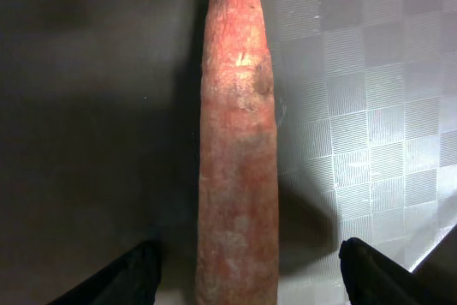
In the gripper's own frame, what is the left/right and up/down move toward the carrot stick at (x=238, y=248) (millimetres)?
left 2 mm and up 18 mm
